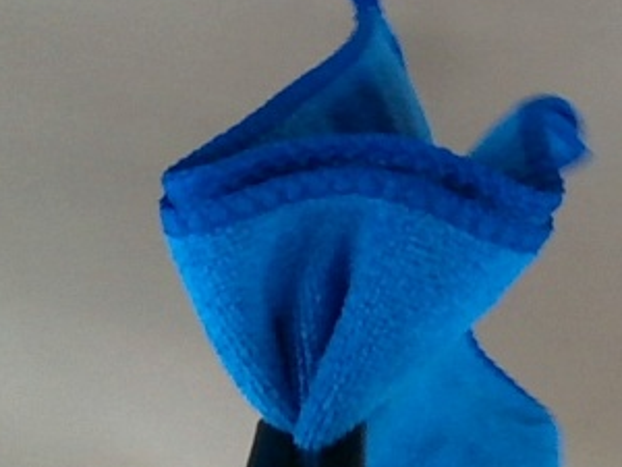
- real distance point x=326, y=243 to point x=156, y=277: 37.6 cm.
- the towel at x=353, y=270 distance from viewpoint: 14.5 cm.
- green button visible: No.
